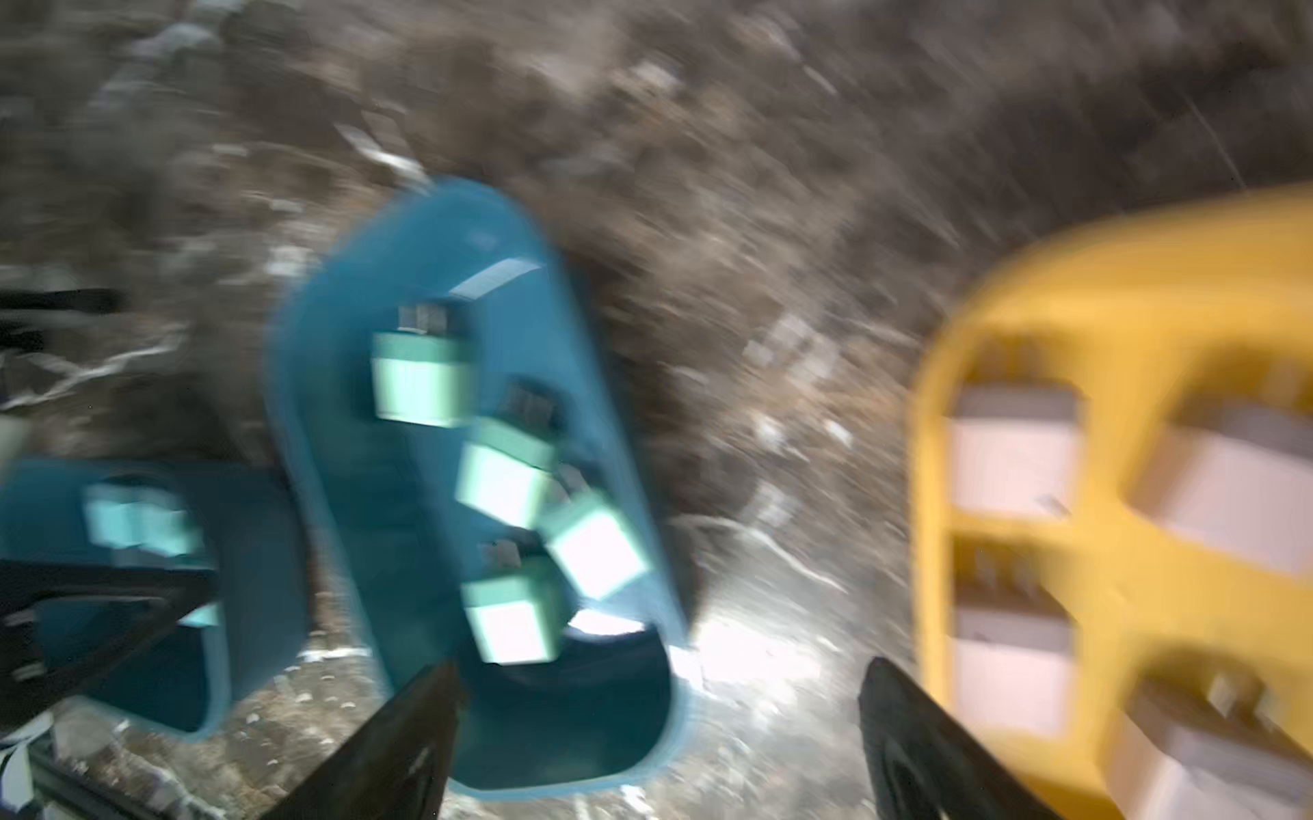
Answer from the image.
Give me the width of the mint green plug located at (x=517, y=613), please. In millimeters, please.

~51 millimeters.

